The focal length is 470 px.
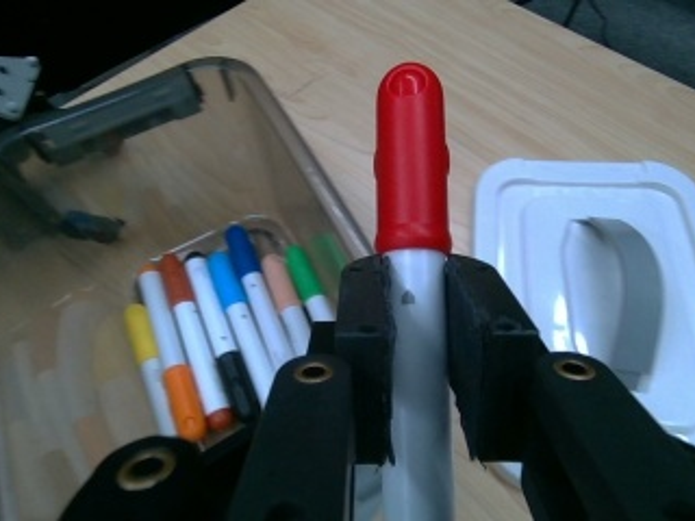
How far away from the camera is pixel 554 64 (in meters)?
0.430

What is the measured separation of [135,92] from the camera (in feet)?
0.915

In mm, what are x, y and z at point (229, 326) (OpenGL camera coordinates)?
(-77, -43, -313)

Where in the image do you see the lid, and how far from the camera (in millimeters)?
[620,315], 264 millimeters

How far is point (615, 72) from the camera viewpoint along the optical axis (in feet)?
1.366

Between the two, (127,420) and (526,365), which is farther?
(127,420)

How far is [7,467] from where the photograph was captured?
0.573ft

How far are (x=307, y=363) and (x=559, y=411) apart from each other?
0.036 m

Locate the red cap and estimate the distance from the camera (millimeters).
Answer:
(413, 157), 111 millimeters

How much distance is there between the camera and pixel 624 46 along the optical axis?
136.5cm

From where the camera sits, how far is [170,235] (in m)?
0.379

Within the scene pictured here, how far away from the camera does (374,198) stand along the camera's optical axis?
1.231 ft

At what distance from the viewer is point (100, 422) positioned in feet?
1.011

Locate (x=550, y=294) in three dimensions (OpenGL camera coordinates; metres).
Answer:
(0.136, -0.023, -0.308)

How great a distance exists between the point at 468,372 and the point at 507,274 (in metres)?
0.257

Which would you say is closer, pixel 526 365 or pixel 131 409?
pixel 526 365

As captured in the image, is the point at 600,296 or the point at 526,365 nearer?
the point at 526,365

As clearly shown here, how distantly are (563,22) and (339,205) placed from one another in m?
1.581

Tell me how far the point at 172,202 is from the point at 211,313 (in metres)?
0.095
